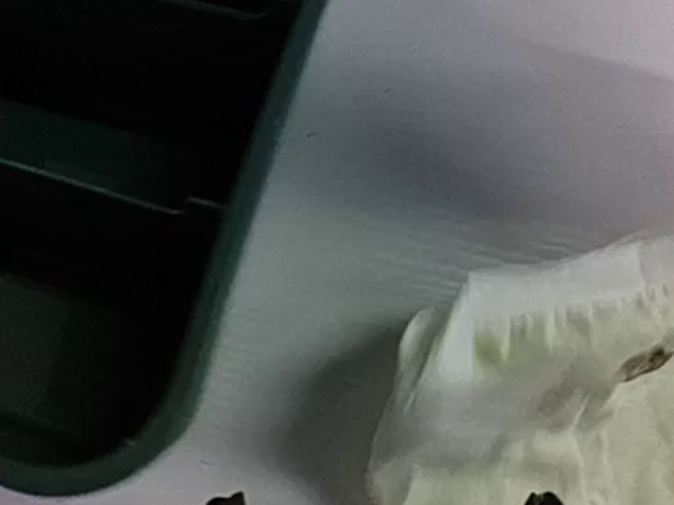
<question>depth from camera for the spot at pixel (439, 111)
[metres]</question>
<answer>It's about 0.255 m away.</answer>
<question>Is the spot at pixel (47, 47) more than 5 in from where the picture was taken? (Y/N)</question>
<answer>Y</answer>
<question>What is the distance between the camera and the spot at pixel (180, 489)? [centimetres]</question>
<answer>Maybe 18.8 cm.</answer>
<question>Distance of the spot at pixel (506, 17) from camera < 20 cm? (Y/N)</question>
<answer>N</answer>
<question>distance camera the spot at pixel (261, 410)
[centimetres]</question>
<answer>The depth is 20.1 cm.</answer>
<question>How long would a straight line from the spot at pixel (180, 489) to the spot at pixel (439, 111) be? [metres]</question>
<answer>About 0.174 m.</answer>
